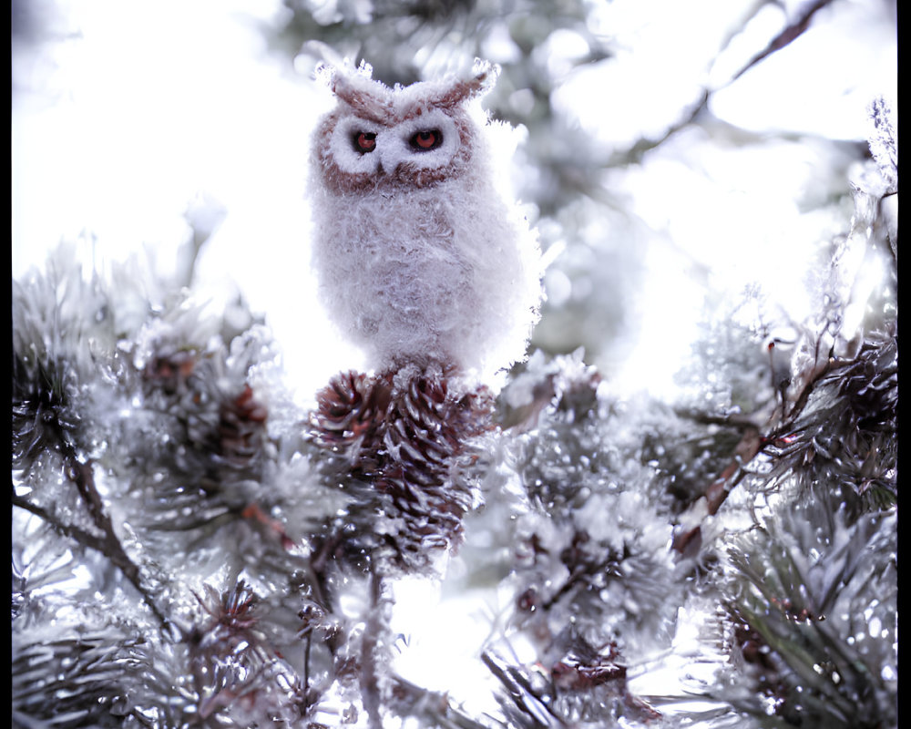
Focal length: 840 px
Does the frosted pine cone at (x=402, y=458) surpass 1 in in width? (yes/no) Yes.
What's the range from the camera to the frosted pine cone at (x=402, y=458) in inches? 10.0 in.
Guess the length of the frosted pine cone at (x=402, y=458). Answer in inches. 2.4 in.
